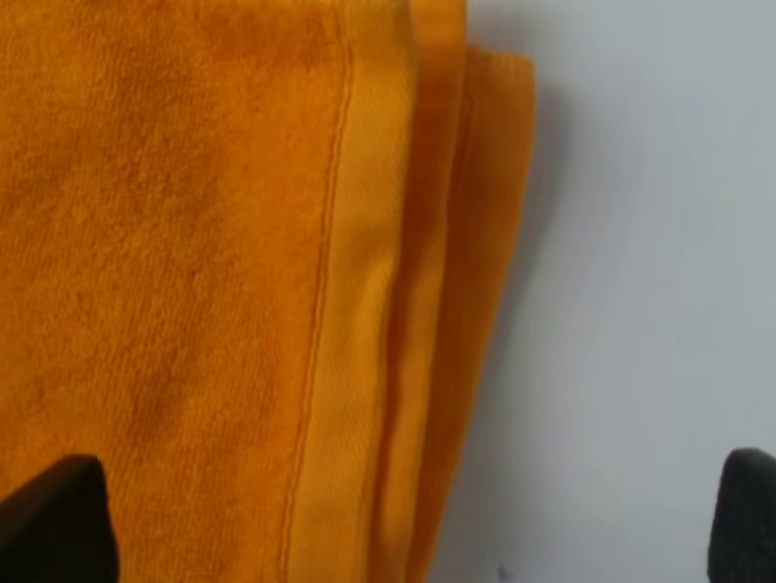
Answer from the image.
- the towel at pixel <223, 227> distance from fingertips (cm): 9
